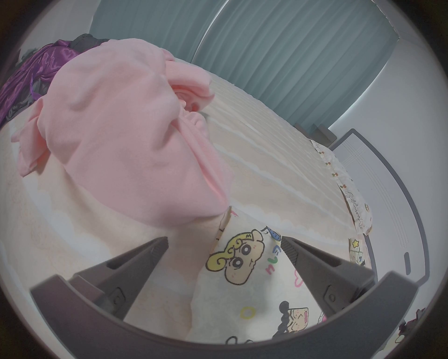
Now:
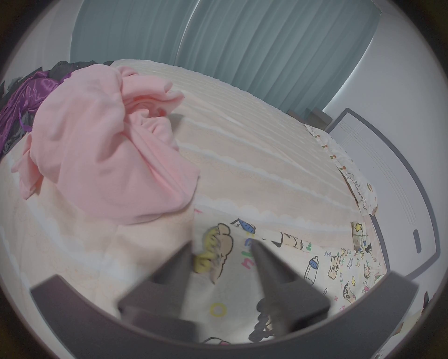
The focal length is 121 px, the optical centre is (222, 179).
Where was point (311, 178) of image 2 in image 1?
[318, 193]
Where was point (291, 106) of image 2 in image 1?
[298, 120]
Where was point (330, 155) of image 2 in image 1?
[332, 173]
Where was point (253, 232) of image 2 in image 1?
[279, 240]
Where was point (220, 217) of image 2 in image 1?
[252, 223]
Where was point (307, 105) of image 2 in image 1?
[314, 121]
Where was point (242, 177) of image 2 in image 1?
[265, 185]
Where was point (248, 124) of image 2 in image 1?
[264, 133]
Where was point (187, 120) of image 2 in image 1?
[212, 120]
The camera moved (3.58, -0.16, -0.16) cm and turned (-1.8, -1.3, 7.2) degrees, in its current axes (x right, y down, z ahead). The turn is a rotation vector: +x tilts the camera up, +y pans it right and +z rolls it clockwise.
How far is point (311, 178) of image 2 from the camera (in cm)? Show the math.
Same point in image 1: (318, 193)
Lens distortion: too large to triangulate
Estimated depth ~ 26.1 cm
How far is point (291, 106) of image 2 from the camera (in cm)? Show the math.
Same point in image 1: (298, 120)
Lens distortion: too large to triangulate
Estimated depth ~ 117.5 cm
